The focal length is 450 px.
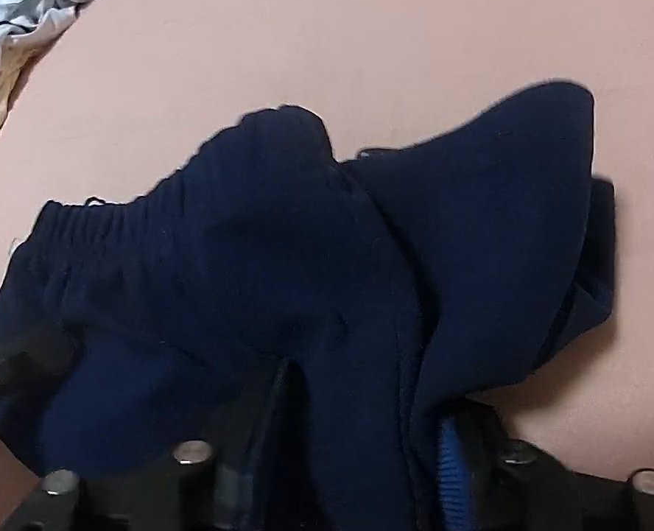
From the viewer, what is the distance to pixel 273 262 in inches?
4.83

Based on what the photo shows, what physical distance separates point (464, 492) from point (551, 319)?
46 mm

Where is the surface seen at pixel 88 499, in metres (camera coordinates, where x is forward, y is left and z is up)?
(0.066, 0.044, -0.042)

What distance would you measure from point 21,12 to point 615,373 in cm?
65.8

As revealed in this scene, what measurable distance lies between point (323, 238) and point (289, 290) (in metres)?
0.017

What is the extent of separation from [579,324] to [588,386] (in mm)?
18

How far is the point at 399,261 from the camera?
109mm

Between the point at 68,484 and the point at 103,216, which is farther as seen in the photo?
the point at 103,216

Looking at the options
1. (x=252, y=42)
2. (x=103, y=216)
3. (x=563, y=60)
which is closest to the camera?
(x=563, y=60)

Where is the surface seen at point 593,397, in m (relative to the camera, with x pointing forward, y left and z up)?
(0.101, -0.069, -0.035)

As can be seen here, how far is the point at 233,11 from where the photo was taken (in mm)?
257

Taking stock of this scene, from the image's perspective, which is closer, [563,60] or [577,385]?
[577,385]

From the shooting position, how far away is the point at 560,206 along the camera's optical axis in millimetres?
95

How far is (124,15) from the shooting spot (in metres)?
0.355

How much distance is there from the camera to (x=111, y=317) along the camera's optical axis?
0.480 feet

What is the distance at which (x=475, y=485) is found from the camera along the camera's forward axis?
6.9 cm

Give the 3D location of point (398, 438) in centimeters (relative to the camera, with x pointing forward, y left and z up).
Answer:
(9.8, -1.6, -4.0)

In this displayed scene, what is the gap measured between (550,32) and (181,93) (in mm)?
193

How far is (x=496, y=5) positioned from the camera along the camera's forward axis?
0.169 metres

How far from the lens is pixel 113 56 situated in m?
0.313

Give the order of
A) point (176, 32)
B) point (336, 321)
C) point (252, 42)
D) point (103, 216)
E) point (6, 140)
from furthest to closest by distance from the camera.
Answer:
point (6, 140) > point (176, 32) > point (252, 42) > point (103, 216) > point (336, 321)

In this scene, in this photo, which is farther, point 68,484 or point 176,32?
point 176,32

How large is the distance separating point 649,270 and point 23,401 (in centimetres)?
21.3
